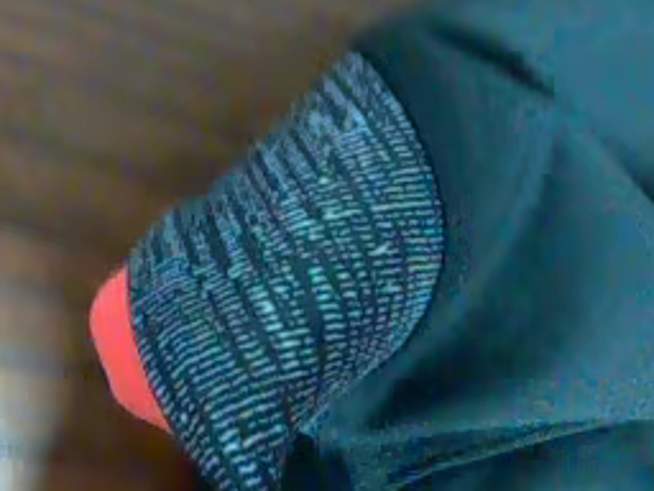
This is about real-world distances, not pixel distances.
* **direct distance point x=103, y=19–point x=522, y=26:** 8.1cm.
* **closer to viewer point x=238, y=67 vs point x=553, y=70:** Point x=238, y=67.
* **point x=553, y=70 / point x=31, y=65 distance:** 10.2cm.
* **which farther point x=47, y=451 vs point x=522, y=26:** Point x=522, y=26.
